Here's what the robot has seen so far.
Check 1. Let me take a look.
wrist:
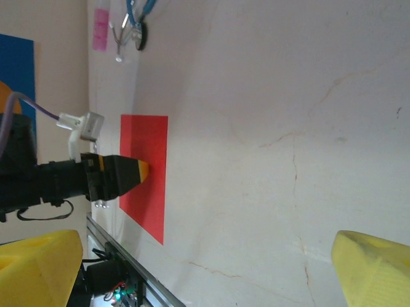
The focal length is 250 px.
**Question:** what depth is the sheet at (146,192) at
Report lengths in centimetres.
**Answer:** 42.7

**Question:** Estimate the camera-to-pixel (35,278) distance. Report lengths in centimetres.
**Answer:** 7.1

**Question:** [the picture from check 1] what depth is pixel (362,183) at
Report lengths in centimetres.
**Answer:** 16.1

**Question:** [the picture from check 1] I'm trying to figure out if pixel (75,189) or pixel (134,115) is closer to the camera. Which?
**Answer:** pixel (75,189)

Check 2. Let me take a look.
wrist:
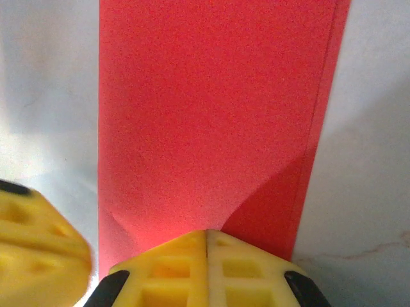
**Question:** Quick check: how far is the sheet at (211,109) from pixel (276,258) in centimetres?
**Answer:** 5.0

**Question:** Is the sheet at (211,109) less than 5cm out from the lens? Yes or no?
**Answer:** No.

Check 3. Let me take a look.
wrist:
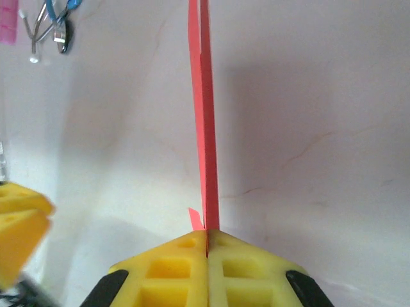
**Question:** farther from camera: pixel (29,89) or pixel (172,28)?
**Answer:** pixel (29,89)

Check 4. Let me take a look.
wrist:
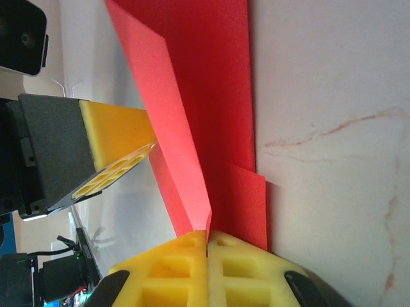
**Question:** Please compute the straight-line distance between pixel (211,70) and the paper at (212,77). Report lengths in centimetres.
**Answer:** 0.2

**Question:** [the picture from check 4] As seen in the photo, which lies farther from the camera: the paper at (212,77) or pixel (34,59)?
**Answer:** pixel (34,59)

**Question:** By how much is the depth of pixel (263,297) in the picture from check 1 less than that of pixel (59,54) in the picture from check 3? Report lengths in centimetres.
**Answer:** 12.7

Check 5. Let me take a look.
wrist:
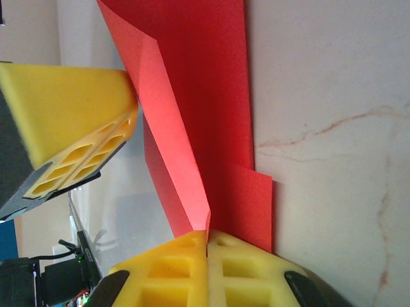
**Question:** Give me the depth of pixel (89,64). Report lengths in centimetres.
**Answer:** 30.1

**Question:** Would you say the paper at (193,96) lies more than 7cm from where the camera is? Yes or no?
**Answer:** Yes.

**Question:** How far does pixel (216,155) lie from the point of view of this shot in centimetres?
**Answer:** 9.0

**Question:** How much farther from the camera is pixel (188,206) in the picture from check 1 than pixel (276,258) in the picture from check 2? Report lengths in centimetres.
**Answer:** 25.4

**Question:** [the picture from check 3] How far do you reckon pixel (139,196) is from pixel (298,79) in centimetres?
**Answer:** 18.3

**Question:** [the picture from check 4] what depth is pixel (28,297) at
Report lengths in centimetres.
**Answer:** 34.8

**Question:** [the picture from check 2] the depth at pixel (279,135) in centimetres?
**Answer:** 7.2

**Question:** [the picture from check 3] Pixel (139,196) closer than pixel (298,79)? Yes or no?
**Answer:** No.

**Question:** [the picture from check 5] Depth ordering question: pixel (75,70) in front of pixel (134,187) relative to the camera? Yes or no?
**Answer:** Yes.

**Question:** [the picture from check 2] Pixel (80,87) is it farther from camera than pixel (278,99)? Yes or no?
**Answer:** Yes.

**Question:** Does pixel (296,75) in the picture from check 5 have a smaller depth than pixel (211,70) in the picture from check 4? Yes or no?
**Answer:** Yes.

